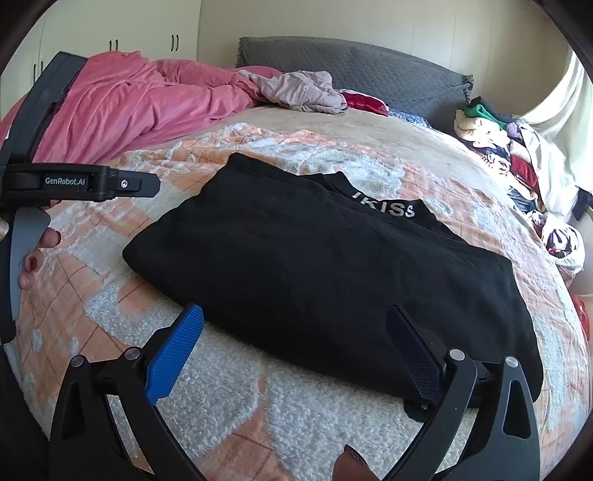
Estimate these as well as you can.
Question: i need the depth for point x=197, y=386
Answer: Estimated at 112 mm.

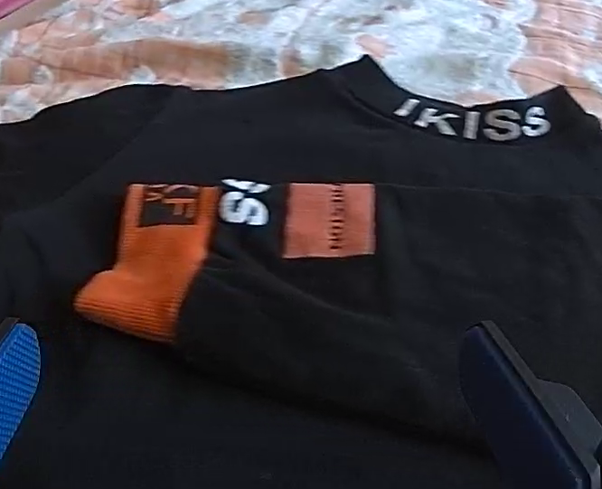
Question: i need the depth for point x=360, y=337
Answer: Estimated at 211 mm.

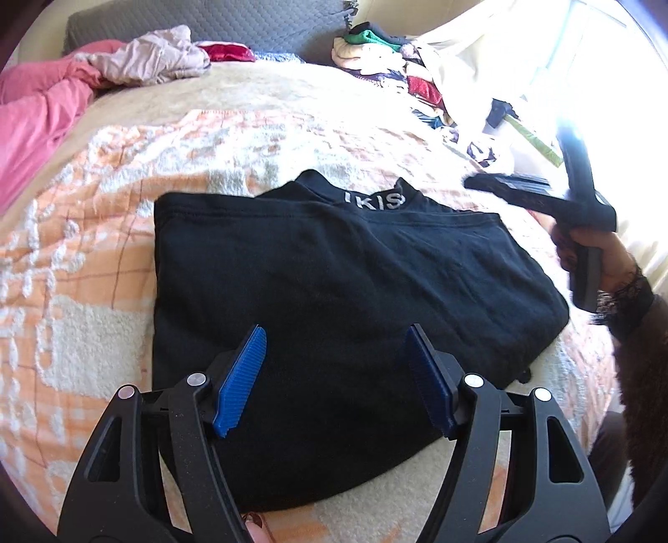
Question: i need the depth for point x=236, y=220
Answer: Estimated at 172 mm.

